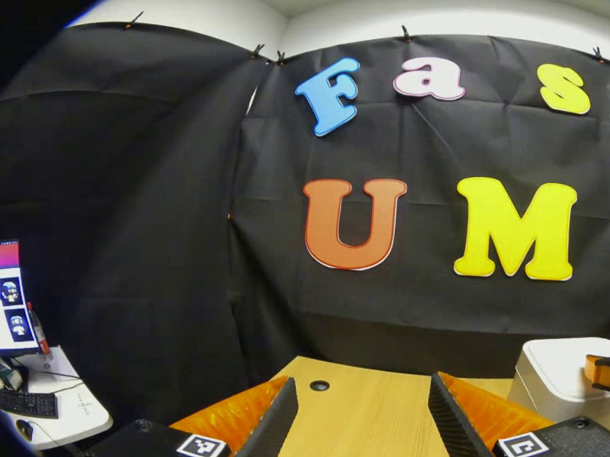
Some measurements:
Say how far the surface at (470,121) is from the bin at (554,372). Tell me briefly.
That's roughly 77 cm.
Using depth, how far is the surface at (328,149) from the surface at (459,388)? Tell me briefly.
Straight line: 85 cm.
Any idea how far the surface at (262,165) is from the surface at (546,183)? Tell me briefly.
Around 86 cm, point to point.
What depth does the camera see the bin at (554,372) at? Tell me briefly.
About 19 cm.
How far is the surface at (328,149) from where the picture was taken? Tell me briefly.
Depth: 86 cm.
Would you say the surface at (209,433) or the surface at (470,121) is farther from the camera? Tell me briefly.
The surface at (470,121).
